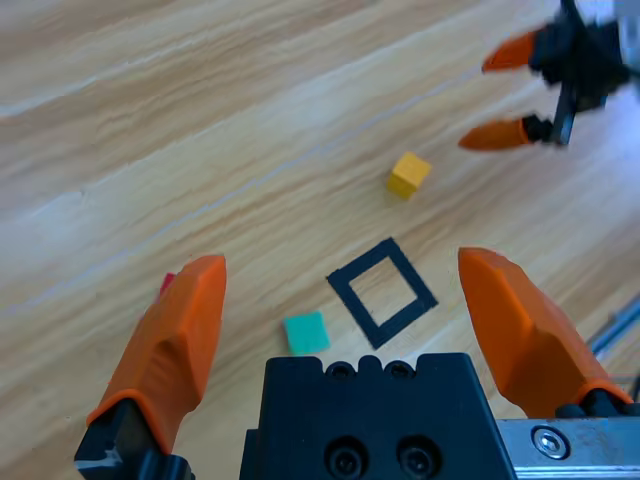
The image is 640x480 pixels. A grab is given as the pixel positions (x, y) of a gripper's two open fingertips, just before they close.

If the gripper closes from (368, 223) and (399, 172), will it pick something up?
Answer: No

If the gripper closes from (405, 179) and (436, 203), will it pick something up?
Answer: No

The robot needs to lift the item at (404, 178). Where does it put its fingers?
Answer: [[386, 167], [424, 191]]

